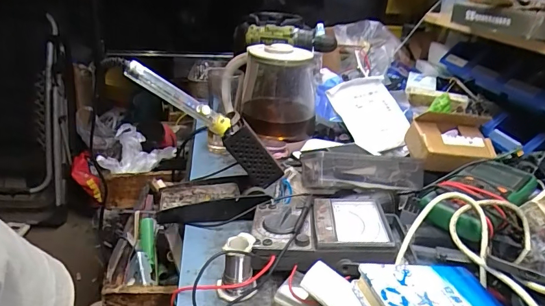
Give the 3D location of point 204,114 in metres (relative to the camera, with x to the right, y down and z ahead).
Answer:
(-0.087, -0.049, 0.517)

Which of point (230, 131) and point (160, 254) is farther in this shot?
point (160, 254)

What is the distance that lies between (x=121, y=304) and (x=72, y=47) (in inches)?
56.14

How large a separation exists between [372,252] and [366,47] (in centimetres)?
92.8

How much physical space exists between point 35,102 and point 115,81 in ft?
1.04

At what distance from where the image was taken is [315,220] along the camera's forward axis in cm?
49.7

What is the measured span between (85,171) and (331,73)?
1.29 m

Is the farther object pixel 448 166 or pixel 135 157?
pixel 135 157

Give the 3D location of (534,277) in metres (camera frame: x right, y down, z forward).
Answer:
(0.242, 0.115, 0.374)

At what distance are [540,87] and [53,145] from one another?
1743 millimetres

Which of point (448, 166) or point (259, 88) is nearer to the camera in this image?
point (448, 166)

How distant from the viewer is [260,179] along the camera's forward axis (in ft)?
1.90

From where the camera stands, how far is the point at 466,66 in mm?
945

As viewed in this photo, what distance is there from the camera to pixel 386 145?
0.80 m

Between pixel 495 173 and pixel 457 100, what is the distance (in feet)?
1.11

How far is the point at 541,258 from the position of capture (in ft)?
1.70

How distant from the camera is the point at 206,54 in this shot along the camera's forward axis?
3.974ft

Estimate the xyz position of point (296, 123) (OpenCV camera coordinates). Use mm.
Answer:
(45, -55, 757)

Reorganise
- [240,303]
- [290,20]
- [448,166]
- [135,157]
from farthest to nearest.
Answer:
[135,157]
[290,20]
[448,166]
[240,303]

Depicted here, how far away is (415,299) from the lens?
1.215 feet

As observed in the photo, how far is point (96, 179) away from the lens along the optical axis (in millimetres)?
1826

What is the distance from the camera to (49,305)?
9.59 inches

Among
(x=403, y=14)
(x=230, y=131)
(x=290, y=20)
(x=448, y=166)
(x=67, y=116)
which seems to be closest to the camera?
(x=230, y=131)
